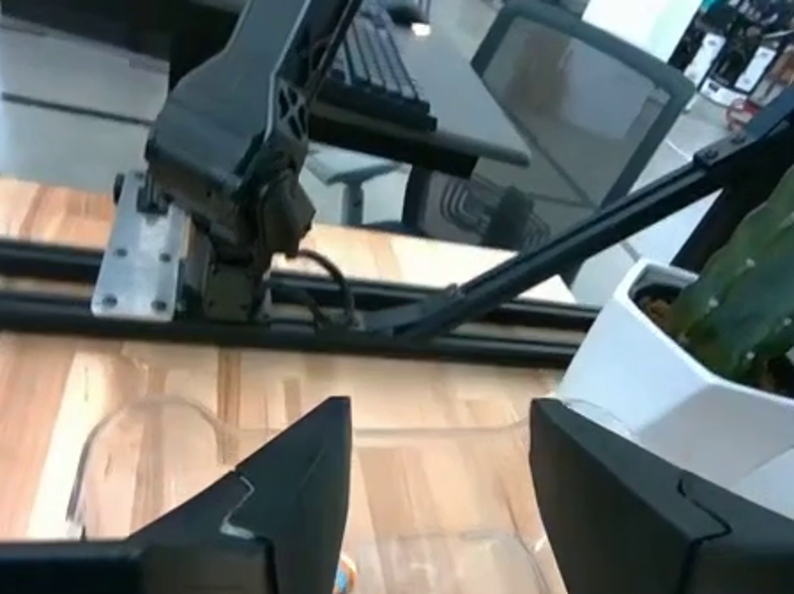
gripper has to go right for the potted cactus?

Yes.

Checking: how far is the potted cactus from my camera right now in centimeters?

~29.6 cm.

